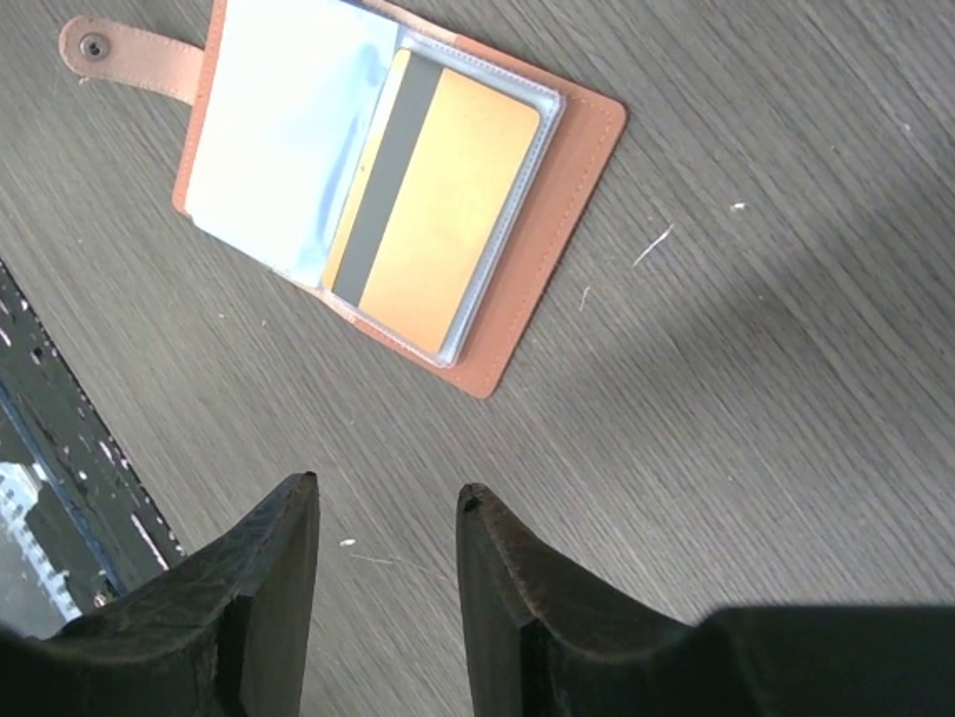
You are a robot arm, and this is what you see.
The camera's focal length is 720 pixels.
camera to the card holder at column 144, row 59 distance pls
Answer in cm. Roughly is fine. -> 28 cm.
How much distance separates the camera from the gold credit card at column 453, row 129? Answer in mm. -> 224 mm.
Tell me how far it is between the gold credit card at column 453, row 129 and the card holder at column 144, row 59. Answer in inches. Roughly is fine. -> 5 in.
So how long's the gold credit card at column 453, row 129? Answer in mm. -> 85 mm.
